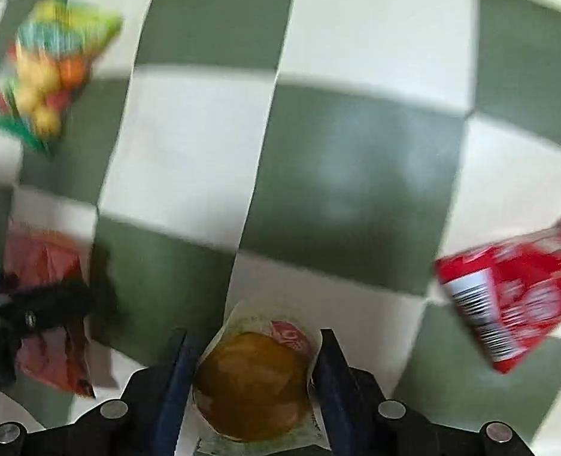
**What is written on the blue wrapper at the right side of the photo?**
That wrapper is red, not blue.

**whats closer to the camera the spot at pixel 393,79 or the spot at pixel 37,44**
The spot at pixel 393,79.

**how far is the spot at pixel 37,44 from the spot seen at 251,386 in real life**
About 21.9 centimeters.

**Which is the far one, the spot at pixel 379,257 or the spot seen at 251,386?**
The spot at pixel 379,257.

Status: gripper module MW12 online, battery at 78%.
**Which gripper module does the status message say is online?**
MW12

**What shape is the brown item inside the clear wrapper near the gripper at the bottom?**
It looks round.

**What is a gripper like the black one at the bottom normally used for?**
Grasping and holding objects.

**What is the range offset of the spot at pixel 94,388 behind the spot at pixel 412,38?**
About 3.5 centimeters.

